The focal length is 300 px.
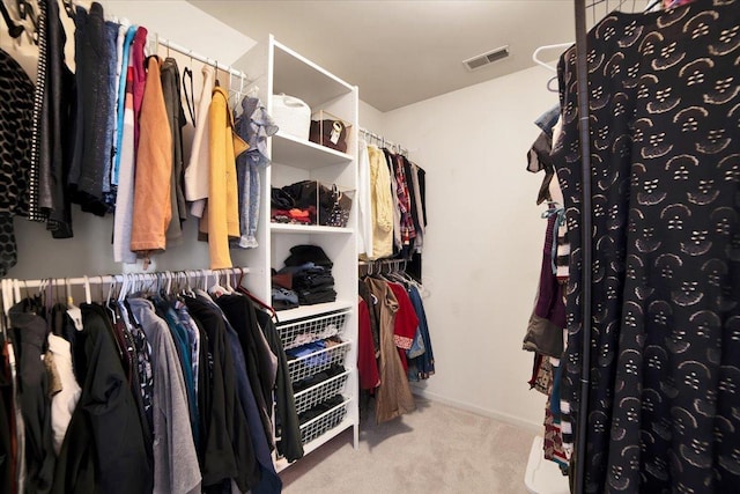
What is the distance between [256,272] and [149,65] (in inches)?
34.6

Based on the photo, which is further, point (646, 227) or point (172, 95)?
point (172, 95)

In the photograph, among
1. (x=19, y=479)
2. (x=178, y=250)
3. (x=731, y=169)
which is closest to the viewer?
(x=731, y=169)

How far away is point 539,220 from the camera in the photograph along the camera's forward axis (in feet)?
6.55

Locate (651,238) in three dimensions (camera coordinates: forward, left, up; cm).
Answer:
(53, -49, 1)

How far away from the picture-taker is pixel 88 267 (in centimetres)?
123

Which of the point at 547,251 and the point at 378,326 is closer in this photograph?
the point at 547,251

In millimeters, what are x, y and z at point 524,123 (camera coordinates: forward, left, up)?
(2055, -1057, 848)

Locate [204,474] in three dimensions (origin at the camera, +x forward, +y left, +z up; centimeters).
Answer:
(96, 53, -73)

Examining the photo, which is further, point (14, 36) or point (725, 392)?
point (14, 36)

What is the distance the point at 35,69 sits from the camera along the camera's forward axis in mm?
970

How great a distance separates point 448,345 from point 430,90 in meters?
2.01

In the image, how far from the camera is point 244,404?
111 cm

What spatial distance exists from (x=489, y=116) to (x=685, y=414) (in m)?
2.14

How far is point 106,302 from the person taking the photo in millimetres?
1062

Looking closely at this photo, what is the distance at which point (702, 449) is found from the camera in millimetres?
468

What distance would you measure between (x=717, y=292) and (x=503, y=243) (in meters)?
1.71

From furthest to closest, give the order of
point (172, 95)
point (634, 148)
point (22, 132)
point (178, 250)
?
point (178, 250) > point (172, 95) > point (22, 132) > point (634, 148)

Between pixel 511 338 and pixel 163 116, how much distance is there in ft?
7.49

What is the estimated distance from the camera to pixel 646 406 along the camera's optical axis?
0.55m

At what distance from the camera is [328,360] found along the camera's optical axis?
1.75 metres

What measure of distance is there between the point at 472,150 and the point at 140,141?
6.66ft

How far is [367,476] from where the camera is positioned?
1.59 meters
